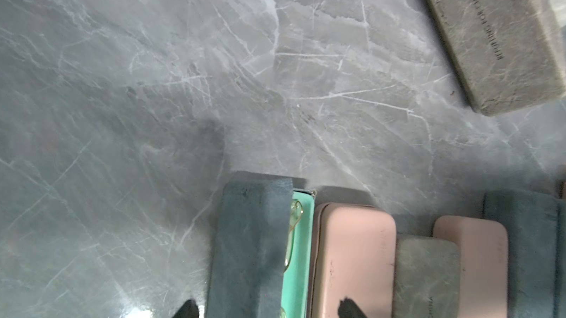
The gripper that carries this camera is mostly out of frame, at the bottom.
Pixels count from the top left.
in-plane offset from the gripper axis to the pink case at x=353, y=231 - Right 6.4 cm, then down 3.4 cm.
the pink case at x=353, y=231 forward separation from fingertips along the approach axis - 8.9 cm.
